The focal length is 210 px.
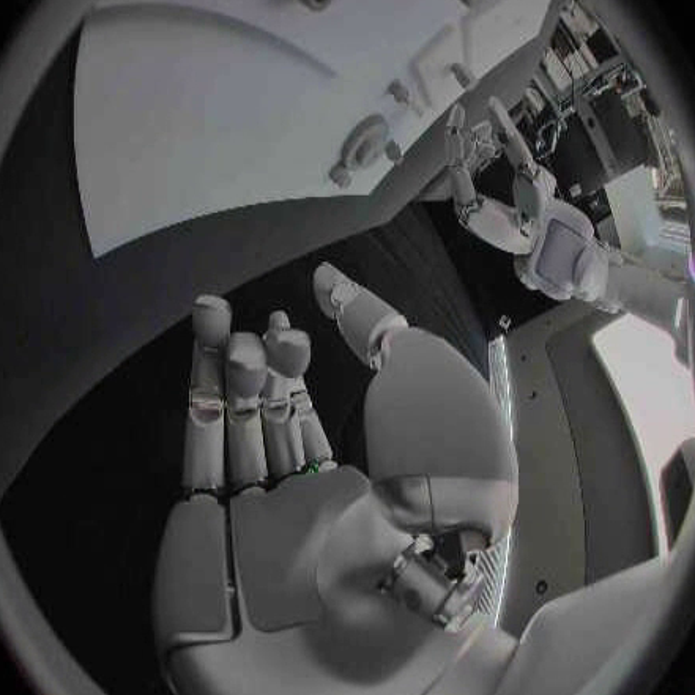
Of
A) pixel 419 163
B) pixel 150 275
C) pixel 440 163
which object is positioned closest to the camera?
pixel 150 275

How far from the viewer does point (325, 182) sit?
0.729 ft

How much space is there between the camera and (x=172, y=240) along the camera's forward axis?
0.123 metres

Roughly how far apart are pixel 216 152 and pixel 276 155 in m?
0.054

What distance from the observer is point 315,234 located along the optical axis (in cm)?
36.1

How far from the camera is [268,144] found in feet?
0.393

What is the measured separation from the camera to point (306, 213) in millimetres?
270

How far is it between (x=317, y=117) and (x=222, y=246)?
13.4 cm

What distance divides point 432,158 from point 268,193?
47.1cm

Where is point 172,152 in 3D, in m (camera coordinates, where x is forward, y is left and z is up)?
(0.070, 0.091, 0.083)

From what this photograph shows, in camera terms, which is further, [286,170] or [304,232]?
[304,232]

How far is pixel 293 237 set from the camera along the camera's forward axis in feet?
0.995

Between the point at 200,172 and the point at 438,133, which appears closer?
the point at 200,172

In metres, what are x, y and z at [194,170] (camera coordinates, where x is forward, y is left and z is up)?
(0.091, 0.092, 0.086)

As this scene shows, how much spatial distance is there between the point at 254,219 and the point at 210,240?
50mm

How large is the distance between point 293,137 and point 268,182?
3.9 cm

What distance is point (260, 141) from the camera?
11.2 cm

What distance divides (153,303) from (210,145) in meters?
0.141

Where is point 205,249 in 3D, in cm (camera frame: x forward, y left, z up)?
(16.6, 13.3, 7.4)

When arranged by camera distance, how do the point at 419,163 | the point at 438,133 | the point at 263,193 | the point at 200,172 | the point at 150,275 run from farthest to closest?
the point at 419,163
the point at 438,133
the point at 263,193
the point at 150,275
the point at 200,172

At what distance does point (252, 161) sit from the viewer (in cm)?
12.3

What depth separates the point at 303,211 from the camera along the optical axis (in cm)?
26.0

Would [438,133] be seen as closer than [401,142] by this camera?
No
